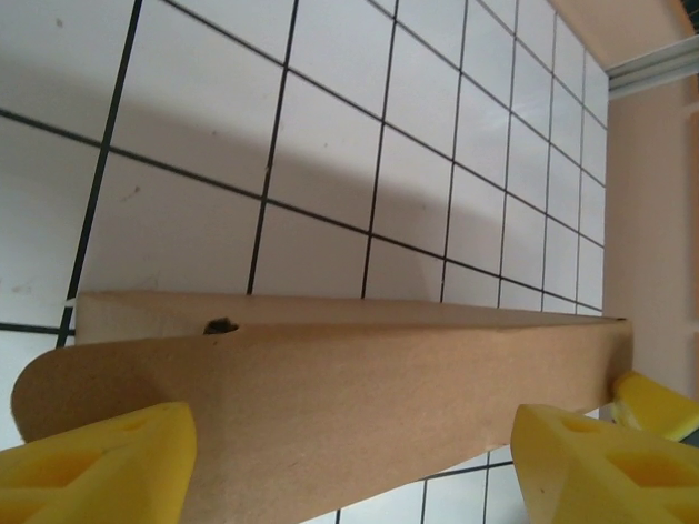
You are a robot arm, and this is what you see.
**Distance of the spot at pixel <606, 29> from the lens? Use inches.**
approximately 27.2 inches

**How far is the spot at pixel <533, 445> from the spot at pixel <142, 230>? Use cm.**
approximately 23.0 centimeters

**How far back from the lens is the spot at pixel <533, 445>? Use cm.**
approximately 8.5 centimeters

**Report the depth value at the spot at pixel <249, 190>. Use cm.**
approximately 29.2 centimeters

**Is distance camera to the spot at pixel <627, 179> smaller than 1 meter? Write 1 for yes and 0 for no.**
1

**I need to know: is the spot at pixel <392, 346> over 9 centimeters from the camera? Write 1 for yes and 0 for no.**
1

